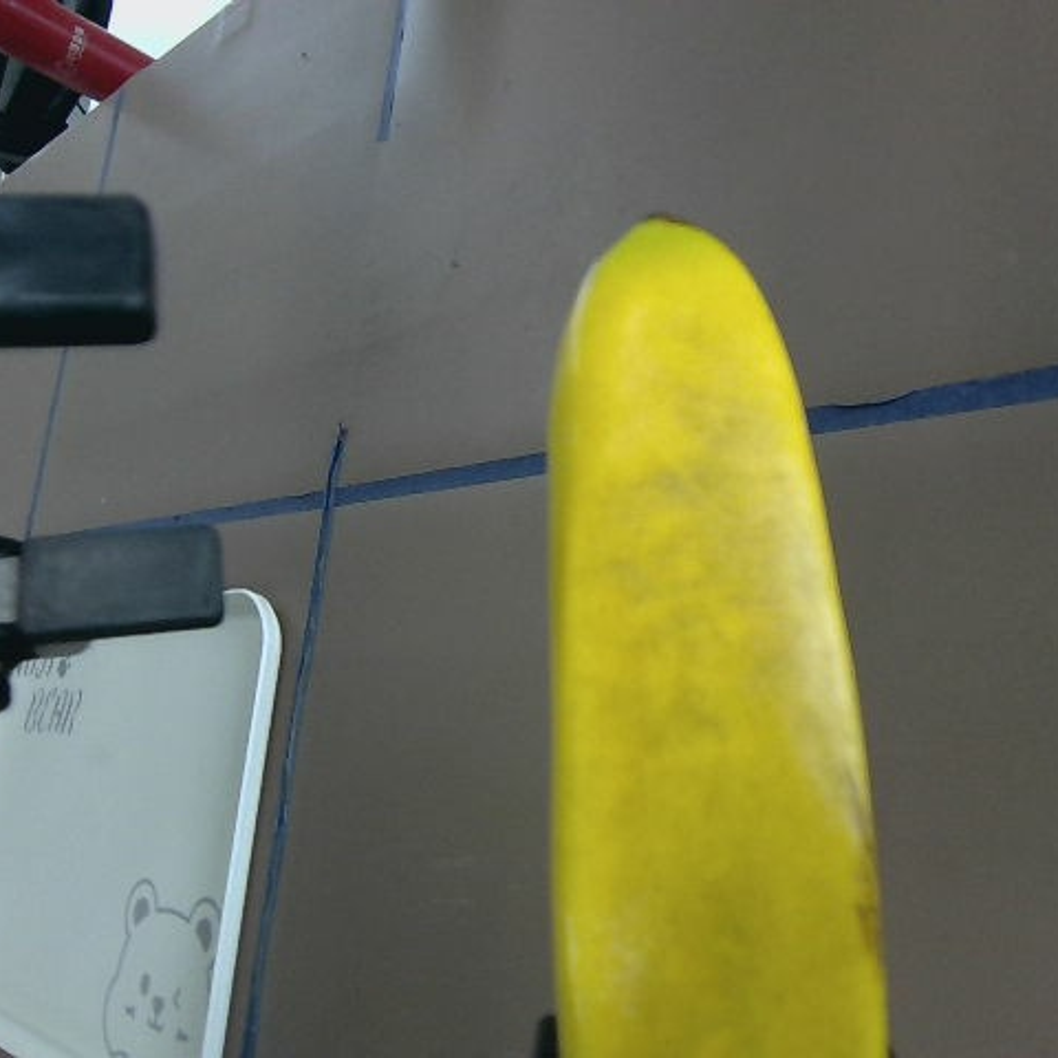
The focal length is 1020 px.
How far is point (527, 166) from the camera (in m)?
0.477
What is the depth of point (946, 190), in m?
0.331
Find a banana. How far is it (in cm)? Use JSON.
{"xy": [717, 935], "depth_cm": 9.9}
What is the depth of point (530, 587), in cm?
41.5
